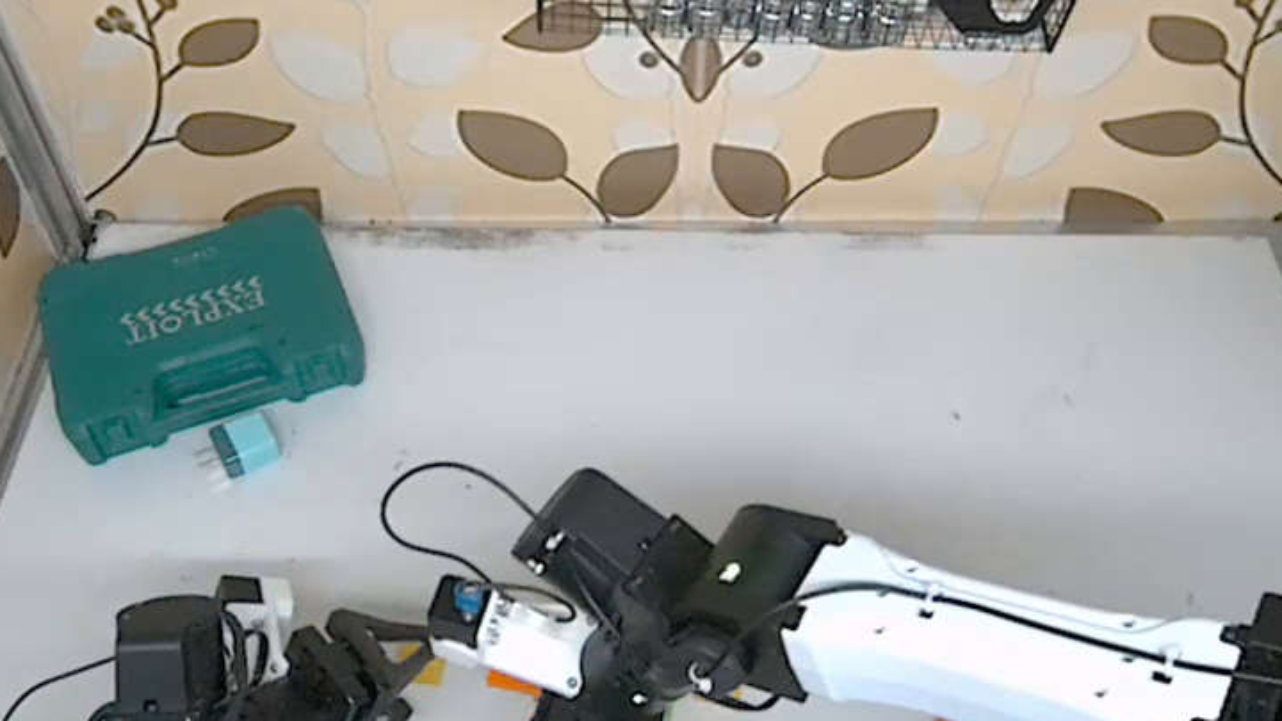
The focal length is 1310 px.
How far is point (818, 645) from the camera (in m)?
0.566
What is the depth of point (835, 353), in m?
1.151
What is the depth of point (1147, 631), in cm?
51.3
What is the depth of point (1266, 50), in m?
1.107
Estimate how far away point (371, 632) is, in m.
0.813
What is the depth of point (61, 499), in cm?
105.3
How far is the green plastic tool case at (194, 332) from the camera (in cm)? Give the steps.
Physical size ≈ 24.9 cm
Endpoints: (46, 376), (341, 287)
Size in pixels = √((341 − 46)² + (376 − 287)²) = 308 px
Depth = focal length × physical size / size in pixels = 1310 × 24.9 / 308 = 105.9 cm
